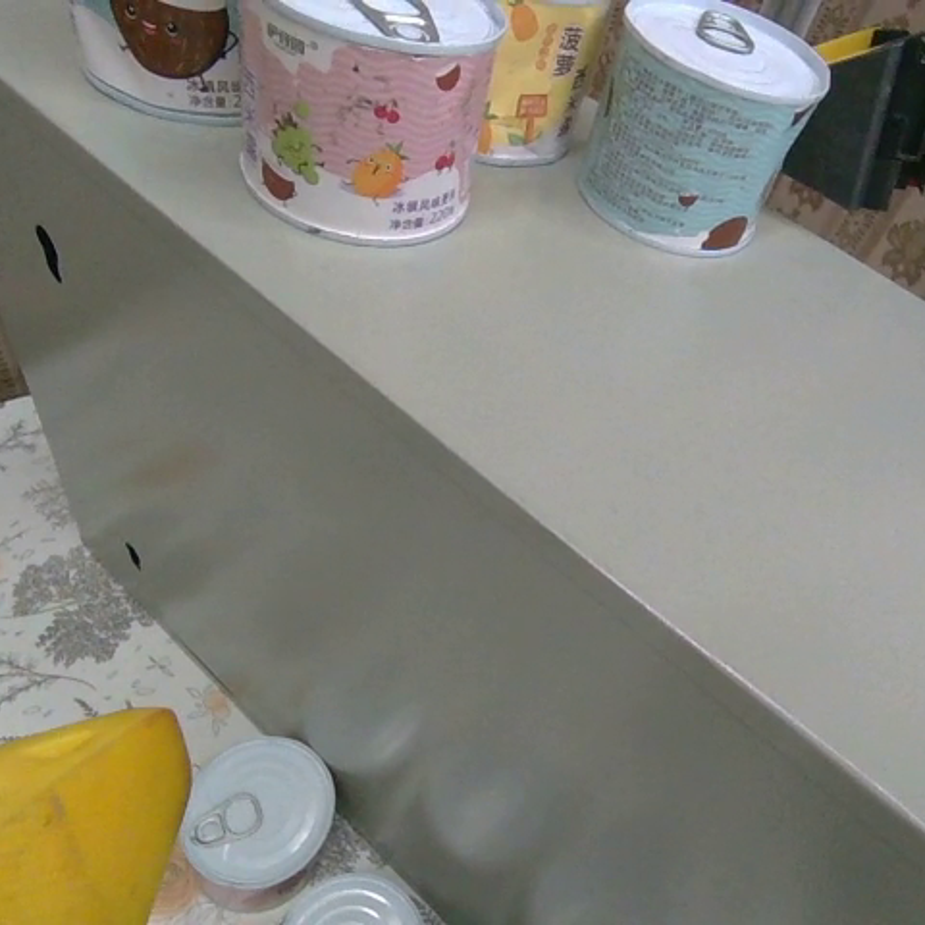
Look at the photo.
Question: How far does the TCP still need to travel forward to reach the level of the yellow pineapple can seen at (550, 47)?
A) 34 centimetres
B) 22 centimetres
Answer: B)

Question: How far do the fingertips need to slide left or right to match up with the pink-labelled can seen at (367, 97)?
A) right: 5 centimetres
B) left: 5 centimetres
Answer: B)

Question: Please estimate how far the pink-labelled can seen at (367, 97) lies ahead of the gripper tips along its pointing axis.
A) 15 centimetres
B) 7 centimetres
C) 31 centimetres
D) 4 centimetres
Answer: A)

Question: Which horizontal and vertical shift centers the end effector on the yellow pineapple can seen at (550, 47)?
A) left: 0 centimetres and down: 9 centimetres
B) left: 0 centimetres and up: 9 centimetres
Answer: B)

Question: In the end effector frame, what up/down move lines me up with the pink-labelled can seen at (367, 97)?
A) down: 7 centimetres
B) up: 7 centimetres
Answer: B)

